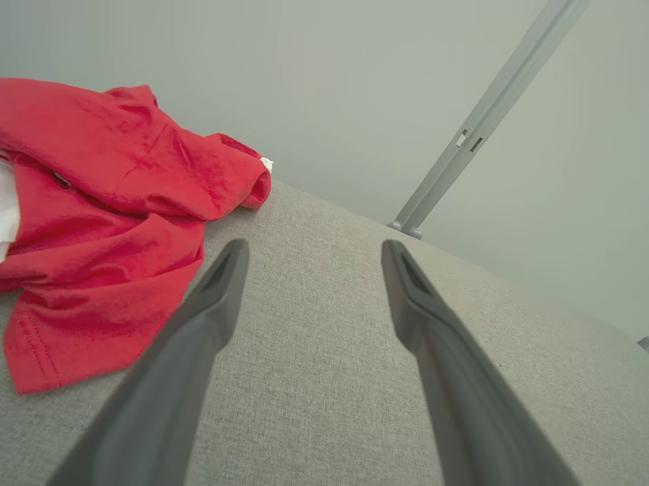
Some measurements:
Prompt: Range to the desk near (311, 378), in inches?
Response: 9

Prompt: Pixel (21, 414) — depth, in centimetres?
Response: 15

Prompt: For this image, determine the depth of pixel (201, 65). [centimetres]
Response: 62

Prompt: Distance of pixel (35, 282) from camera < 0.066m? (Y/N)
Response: N

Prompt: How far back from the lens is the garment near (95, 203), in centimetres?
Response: 20

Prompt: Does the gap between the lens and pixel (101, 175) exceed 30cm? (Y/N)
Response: N

